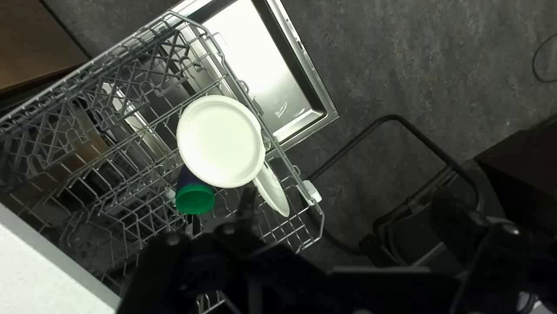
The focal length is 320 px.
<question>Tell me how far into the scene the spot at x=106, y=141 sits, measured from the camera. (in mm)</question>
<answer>Around 663 millimetres.</answer>
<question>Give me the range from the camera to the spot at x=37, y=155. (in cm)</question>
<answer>51.8 centimetres, roughly.</answer>
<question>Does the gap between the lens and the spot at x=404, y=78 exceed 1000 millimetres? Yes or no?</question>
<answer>yes</answer>
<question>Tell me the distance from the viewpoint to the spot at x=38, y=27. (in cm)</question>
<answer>The depth is 81.7 centimetres.</answer>
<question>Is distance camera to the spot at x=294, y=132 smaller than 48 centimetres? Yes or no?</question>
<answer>no</answer>
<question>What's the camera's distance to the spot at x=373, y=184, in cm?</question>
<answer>Its depth is about 157.3 centimetres.</answer>
